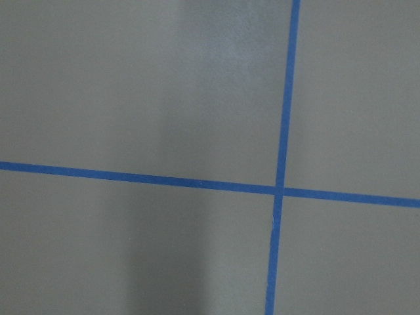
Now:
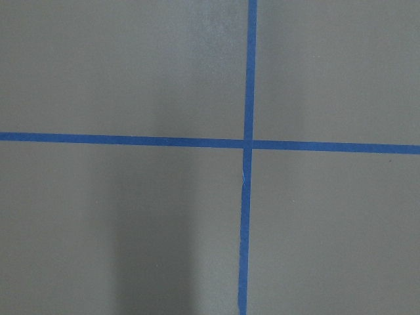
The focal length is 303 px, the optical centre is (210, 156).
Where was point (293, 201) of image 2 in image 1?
[321, 250]
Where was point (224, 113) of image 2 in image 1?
[258, 159]
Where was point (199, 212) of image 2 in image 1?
[228, 254]
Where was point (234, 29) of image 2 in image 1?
[271, 81]
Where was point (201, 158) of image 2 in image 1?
[233, 201]
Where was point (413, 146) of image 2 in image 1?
out of view
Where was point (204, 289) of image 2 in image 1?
out of view
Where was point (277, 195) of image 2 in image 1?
[306, 243]
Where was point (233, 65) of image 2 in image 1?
[269, 115]
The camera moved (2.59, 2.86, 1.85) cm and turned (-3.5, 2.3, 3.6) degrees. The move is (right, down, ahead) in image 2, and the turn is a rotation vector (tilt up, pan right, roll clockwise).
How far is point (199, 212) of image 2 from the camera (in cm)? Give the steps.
Same point in image 1: (228, 254)
Lens distortion: small
With the camera's turn undone = (228, 254) rotated by (3.5, -2.3, -3.6) degrees = (221, 233)
Disparity in x = 221 - 199 = 22 px
Pixels from centre = 221 - 210 = 11 px
Depth = (focal length × move right - pixels from centre × move ahead) / disparity = (303 × 2.59 - 11 × 1.85) / 22 = (784.77 - 20.35) / 22 = 764.42 / 22 = 34.7 cm
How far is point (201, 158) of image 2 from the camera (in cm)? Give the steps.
Same point in image 1: (233, 201)
Lens distortion: small
With the camera's turn undone = (233, 201) rotated by (3.5, -2.3, -3.6) degrees = (223, 181)
Disparity in y = 181 - 158 = 23 px
Pixels from centre = 181 - 156 = 25 px
Depth = (focal length × move down - pixels from centre × move ahead) / disparity = (303 × 2.86 - 25 × 1.85) / 23 = (866.58 - 46.25) / 23 = 820.33 / 23 = 35.7 cm
